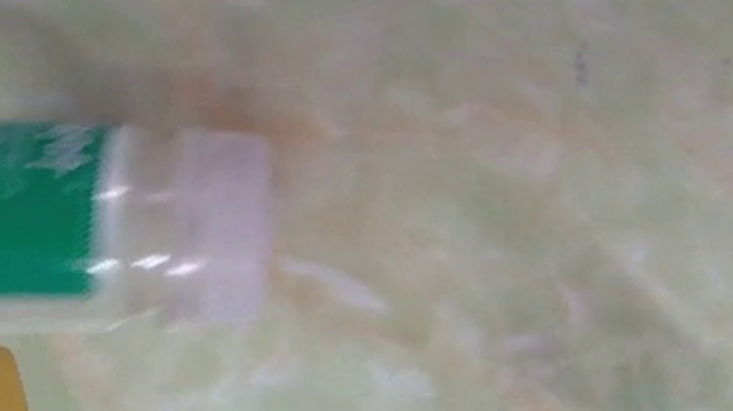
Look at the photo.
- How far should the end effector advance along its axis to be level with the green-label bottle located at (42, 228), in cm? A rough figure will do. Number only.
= 4
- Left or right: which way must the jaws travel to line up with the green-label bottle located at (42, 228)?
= left
